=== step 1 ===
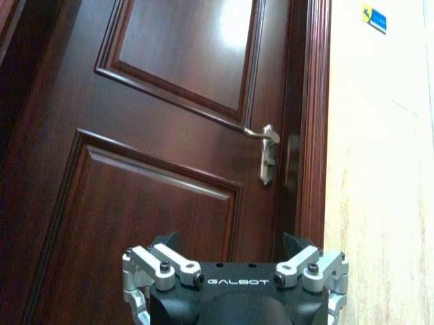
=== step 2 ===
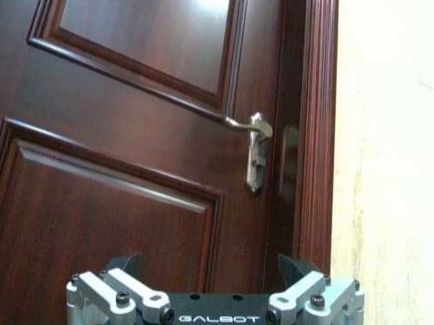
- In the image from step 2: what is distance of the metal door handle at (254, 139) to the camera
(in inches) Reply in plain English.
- In camera coordinates, the metal door handle at (254, 139) has a depth of 27.9 inches.
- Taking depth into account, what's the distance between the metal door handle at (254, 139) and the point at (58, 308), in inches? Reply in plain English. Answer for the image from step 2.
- Taking depth into account, the metal door handle at (254, 139) and the point at (58, 308) are 19.5 inches apart.
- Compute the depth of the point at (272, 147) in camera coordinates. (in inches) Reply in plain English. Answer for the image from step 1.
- The picture puts the point at (272, 147) at a depth of 27.6 inches.
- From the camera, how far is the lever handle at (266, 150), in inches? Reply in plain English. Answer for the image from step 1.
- Looking through the camera, the lever handle at (266, 150) is about 27.4 inches away.
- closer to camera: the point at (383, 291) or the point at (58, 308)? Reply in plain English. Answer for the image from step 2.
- Weighing the point at (383, 291) against the point at (58, 308) for camera distance, the nearer is the point at (58, 308).
